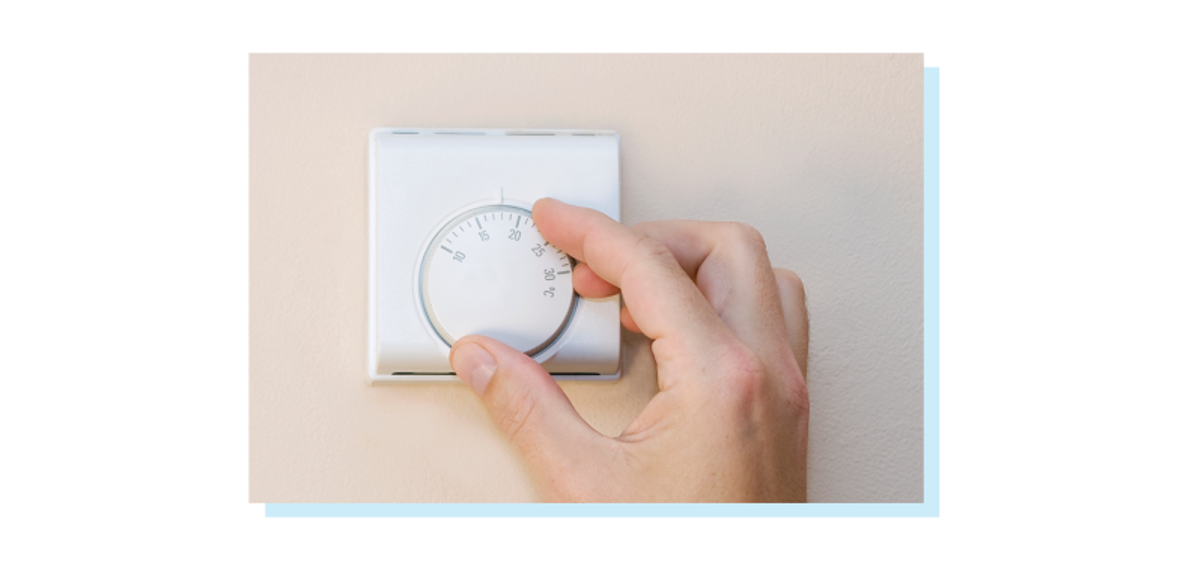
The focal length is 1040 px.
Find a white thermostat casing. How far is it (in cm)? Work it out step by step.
Position in the image: (485, 249)
Opposite edges: (455, 378), (482, 131)
Size in the image = √((482 − 455)² + (378 − 131)²) = 248 px
Real size ≈ 8.2 cm
Distance from the camera = focal length × real size / size in the image = 1040 × 8.2 / 248 = 34.4 cm
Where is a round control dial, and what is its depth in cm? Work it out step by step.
Position in the image: (497, 280)
Opposite edges: (428, 247), (569, 315)
Size in the image = √((569 − 428)² + (315 − 247)²) = 157 px
Real size ≈ 5.2 cm
Distance from the camera = focal length × real size / size in the image = 1040 × 5.2 / 157 = 34.4 cm
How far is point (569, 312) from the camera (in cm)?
34.5
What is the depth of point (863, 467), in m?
0.365
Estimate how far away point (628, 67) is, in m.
0.361
